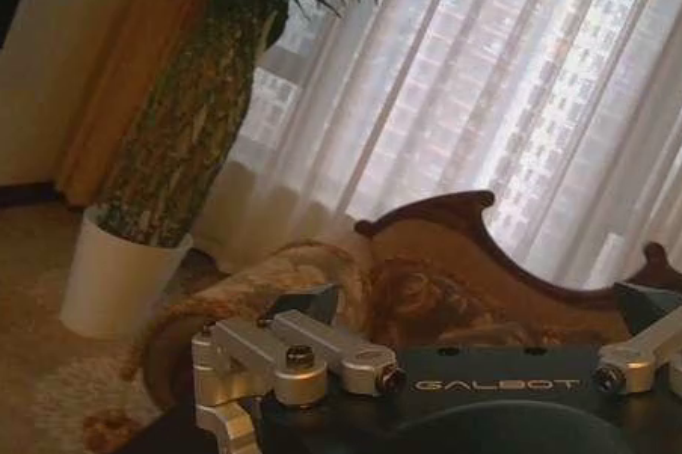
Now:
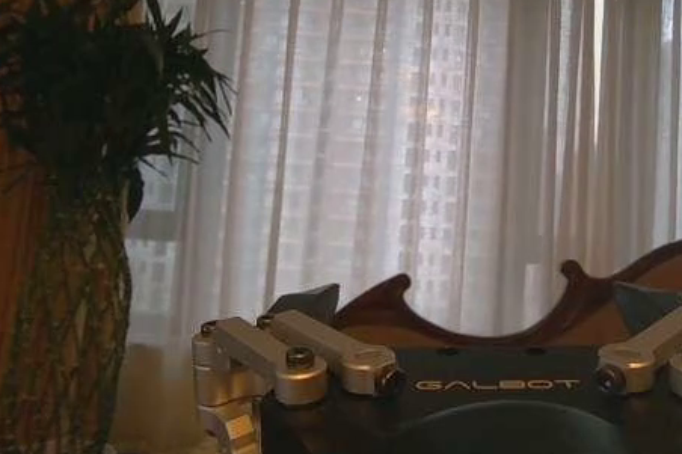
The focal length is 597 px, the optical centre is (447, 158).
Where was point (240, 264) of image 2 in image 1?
[346, 127]
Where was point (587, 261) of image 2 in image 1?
[674, 252]
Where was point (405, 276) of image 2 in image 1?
[491, 195]
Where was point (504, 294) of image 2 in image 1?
[577, 252]
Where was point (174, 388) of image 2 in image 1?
[255, 212]
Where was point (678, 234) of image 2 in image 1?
out of view
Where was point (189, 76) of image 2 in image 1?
out of view
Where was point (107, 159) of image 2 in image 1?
out of view
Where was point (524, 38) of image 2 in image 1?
out of view
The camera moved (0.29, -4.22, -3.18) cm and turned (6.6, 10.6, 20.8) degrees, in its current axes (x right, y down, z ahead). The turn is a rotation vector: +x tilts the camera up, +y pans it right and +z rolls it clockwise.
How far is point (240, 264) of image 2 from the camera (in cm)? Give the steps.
Same point in image 1: (346, 127)
Lens distortion: small
Corrected for the turn = (346, 127) rotated by (-6.6, -10.6, -20.8) degrees = (237, 255)
Parallax in y = 255 - 264 = -9 px, too small to triangulate
Depth: about 244.8 cm
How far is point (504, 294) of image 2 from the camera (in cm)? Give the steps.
Same point in image 1: (577, 252)
Lens distortion: small
Corrected for the turn = (577, 252) rotated by (-6.6, -10.6, -20.8) degrees = (505, 286)
Parallax in y = 286 - 294 = -8 px, too small to triangulate
Depth: about 252.7 cm
